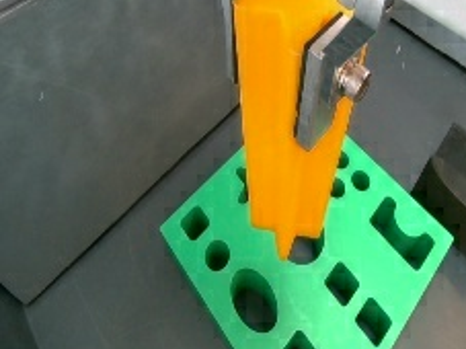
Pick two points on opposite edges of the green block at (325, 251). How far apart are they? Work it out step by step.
Physical size ~ 22.9 cm
Opposite edges: (232, 345), (394, 183)
Size in the image = sqrt((394 - 232)**2 + (345 - 183)**2) = 229 px
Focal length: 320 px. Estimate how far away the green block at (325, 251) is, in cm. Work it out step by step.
Depth = focal length * physical size / size in the image = 320 * 22.9 / 229 = 32.0 cm
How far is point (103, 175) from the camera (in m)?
0.399
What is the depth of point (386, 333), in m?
0.303
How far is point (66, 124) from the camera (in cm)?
36.3
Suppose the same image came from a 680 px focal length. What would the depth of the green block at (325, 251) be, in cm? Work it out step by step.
Depth = focal length * physical size / size in the image = 680 * 22.9 / 229 = 68.0 cm
